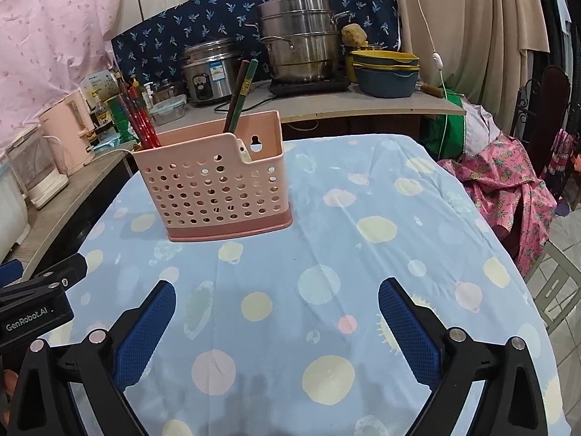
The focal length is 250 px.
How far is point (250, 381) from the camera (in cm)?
19.0
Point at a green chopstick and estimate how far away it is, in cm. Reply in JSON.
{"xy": [254, 61], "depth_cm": 21.4}
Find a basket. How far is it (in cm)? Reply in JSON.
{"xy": [207, 195], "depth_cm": 30.2}
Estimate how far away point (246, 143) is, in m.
0.33
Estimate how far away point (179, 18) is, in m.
0.87
